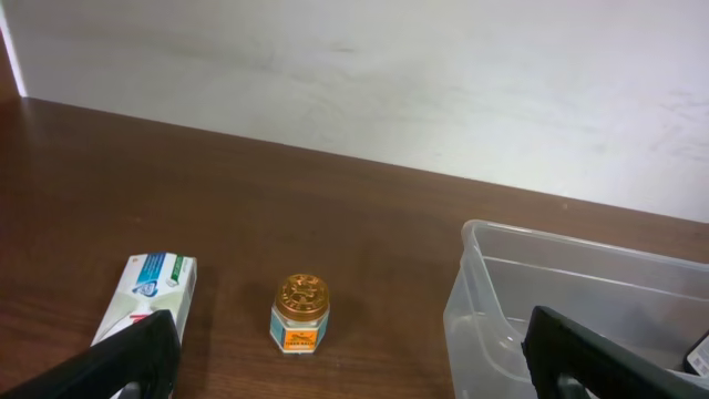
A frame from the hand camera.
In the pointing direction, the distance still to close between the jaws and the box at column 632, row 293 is 17.8 cm.
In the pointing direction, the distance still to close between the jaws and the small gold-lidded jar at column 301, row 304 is 12.6 cm.
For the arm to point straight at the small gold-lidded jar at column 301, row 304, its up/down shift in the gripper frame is 10.6 cm down.
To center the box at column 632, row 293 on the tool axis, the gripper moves 24.5 cm to the right and 14.1 cm down.
